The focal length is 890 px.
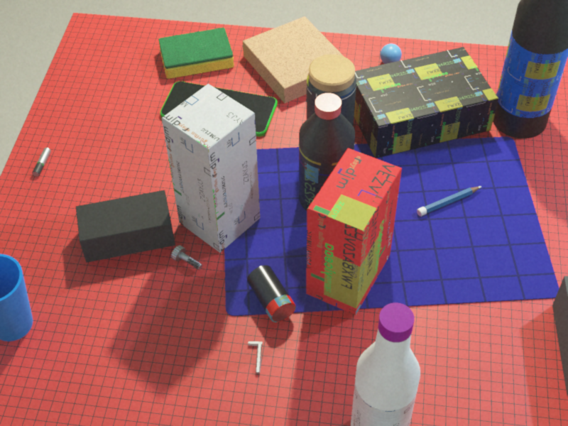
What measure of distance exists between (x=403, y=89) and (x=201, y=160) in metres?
0.34

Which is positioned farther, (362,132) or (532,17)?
(362,132)

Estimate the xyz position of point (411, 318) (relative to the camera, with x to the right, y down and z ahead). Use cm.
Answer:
(11.0, 9.1, 76.3)

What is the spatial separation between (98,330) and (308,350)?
9.64 inches

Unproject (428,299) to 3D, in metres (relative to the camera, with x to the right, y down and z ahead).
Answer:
(0.171, 0.103, 1.047)

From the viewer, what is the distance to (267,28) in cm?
136.6

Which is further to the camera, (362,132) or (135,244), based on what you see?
(362,132)

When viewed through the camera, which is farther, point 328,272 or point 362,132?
point 362,132

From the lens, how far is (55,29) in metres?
2.30

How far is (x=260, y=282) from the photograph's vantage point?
1029mm

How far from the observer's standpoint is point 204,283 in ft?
3.50

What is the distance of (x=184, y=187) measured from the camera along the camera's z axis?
1048 millimetres

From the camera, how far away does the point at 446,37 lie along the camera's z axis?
89.11 inches

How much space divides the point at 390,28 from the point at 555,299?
1385 mm

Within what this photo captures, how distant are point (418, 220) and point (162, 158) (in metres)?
0.35

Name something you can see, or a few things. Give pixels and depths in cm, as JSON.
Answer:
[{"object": "box", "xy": [213, 166], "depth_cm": 97.6}, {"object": "battery", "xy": [271, 293], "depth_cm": 101.7}, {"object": "sponge", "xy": [196, 52], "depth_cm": 129.4}]

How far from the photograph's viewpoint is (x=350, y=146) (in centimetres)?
104.7

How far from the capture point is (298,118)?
124.3 cm
